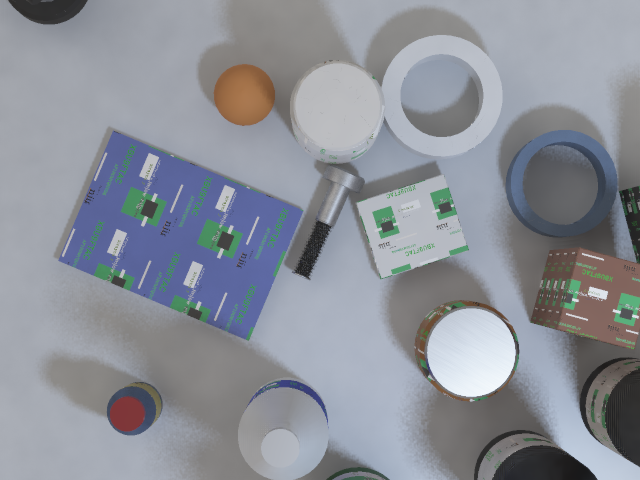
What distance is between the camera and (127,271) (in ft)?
5.75

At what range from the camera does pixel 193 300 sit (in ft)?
5.75

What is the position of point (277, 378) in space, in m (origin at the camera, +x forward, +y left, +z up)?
(1.762, 0.040, -0.130)

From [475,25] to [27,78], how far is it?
1.389 ft

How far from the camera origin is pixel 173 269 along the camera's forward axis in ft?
5.75

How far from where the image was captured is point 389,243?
1736mm

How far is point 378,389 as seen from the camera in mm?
1762

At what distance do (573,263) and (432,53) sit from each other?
264 millimetres

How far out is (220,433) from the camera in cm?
176.1

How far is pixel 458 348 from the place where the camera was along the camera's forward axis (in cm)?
164.6

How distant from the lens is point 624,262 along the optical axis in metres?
1.56

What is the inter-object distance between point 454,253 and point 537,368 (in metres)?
0.14

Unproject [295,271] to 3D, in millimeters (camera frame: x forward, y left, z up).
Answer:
(1744, 23, -29)

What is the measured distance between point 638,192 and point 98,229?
0.50m
